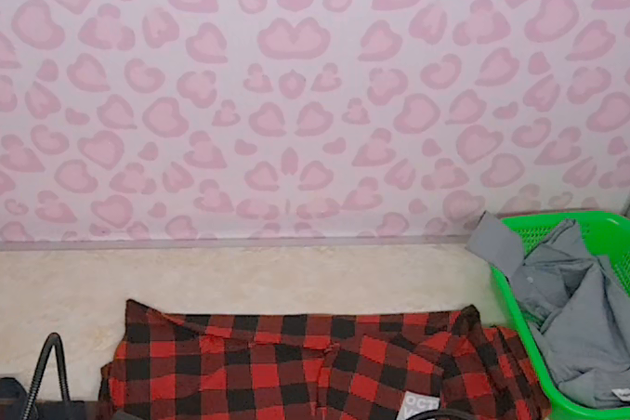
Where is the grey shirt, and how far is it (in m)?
(609, 347), 1.040 m
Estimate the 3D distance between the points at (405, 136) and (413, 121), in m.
0.031
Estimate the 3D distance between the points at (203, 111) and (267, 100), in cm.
10.0
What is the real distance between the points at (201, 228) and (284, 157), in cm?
21.0
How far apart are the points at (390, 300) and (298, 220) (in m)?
0.220
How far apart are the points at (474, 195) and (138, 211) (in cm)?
58.1
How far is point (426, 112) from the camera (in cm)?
107.3
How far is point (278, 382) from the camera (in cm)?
104.1
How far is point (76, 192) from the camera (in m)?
1.180
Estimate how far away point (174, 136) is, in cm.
110.2
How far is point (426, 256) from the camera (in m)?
1.210
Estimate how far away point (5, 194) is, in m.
1.181
